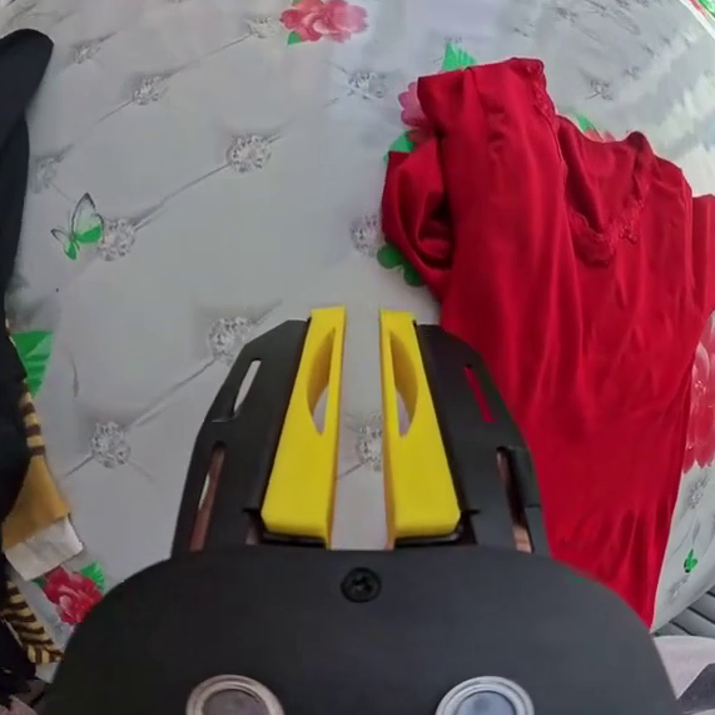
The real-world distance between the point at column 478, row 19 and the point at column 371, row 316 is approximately 43 cm.
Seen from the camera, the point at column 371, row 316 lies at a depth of 28 cm.
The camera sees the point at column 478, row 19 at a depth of 30 cm.
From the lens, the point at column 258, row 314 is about 27 cm away.
